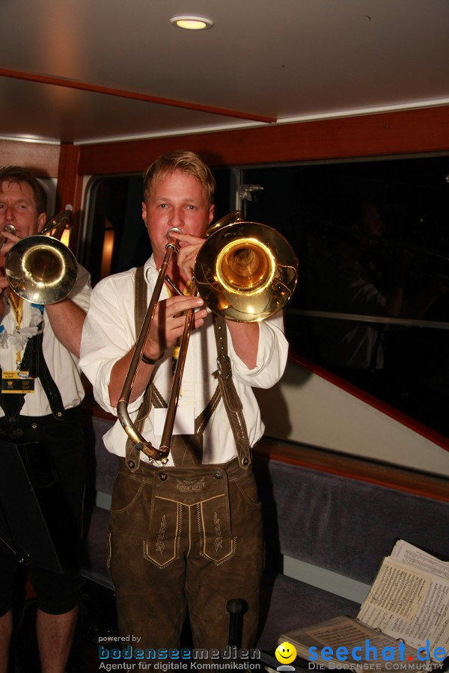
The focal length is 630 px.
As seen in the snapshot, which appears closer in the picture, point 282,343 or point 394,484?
point 282,343

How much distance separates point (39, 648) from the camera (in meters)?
3.05

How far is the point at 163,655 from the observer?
2.19 metres

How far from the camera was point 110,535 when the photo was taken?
2.24 metres

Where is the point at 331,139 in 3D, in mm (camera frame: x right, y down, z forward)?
(564, -1043, 3350)

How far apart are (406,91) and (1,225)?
6.51ft

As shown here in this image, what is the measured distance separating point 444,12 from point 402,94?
96 centimetres

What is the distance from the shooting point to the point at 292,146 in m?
3.50

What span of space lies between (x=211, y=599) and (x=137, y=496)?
42 centimetres

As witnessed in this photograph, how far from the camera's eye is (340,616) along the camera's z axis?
3.08m

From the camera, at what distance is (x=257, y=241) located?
216cm

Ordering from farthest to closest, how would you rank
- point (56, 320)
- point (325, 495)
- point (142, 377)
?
1. point (325, 495)
2. point (56, 320)
3. point (142, 377)

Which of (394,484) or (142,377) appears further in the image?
(394,484)

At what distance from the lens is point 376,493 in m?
3.16

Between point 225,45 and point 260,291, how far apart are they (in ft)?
3.27

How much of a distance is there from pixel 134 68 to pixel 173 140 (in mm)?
1256

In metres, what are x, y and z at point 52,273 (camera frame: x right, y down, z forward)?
(-0.79, -0.29, 2.91)

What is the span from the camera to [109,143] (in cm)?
445

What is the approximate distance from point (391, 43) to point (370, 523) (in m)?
2.17

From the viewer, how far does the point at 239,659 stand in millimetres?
2035

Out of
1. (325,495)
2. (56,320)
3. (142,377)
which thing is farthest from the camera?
(325,495)

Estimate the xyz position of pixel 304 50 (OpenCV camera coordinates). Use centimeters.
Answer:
(31, -109, 241)

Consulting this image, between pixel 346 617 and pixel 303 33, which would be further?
pixel 346 617
